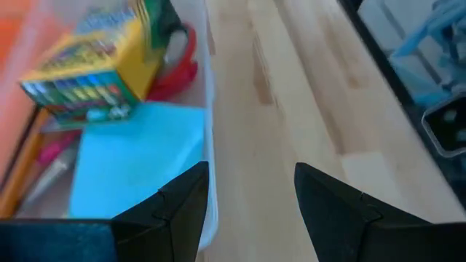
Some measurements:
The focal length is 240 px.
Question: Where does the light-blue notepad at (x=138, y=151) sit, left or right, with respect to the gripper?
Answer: left

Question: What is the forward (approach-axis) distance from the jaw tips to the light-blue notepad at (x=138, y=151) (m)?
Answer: 0.041 m

